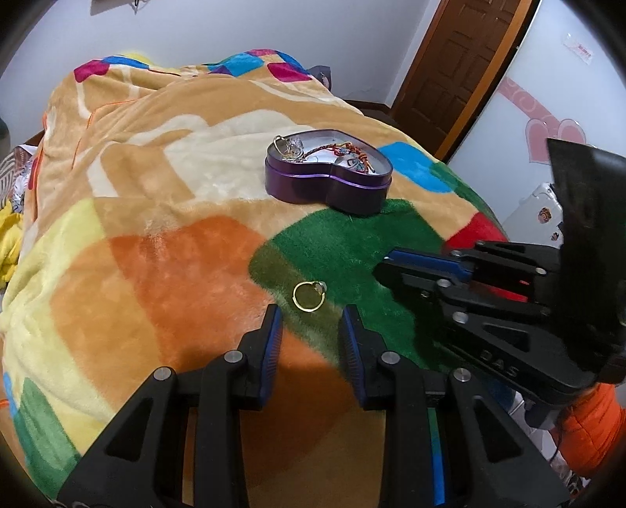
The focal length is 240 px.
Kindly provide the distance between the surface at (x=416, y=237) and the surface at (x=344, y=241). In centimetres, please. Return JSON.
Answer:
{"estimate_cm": 6.6}
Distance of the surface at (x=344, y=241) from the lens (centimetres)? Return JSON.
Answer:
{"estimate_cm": 17.0}
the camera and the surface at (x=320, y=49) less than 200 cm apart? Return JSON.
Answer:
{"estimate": true}
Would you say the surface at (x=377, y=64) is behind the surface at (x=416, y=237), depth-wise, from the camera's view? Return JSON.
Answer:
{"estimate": true}
